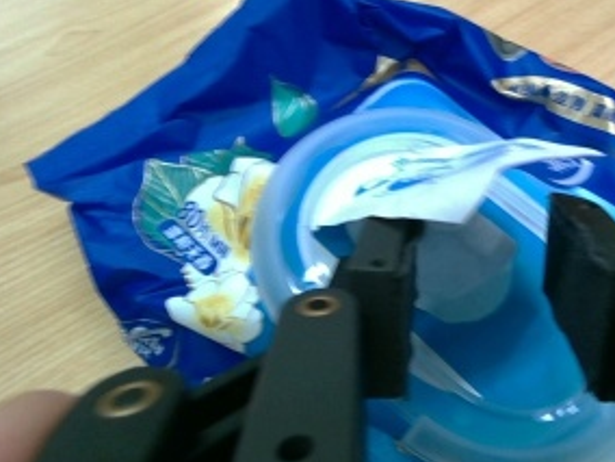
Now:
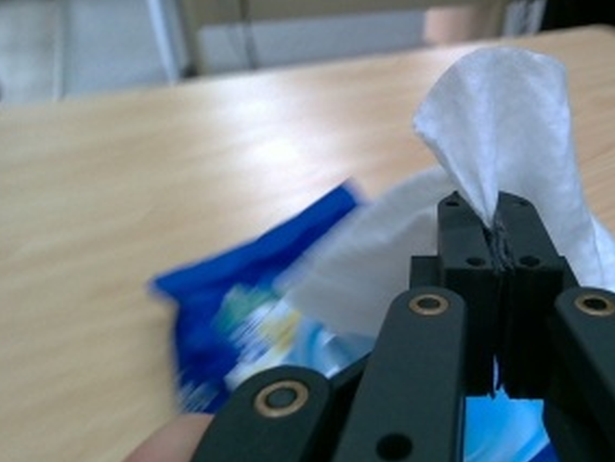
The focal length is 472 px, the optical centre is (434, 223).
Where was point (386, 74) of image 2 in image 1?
out of view
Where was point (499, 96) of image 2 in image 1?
out of view
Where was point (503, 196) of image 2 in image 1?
moved
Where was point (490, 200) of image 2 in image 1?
moved
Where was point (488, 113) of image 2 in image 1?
out of view
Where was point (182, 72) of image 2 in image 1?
out of view
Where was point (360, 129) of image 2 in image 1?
out of view
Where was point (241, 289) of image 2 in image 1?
[174, 154]
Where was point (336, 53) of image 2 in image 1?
out of view
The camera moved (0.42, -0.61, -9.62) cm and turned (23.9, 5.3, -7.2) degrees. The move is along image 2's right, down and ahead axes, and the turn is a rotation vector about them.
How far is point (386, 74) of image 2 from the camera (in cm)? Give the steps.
In image 1: out of view, so can't triangulate
Depth by eye ≈ 48.5 cm
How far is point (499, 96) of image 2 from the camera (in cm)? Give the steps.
In image 1: out of view, so can't triangulate
Depth by eye ≈ 11.2 cm
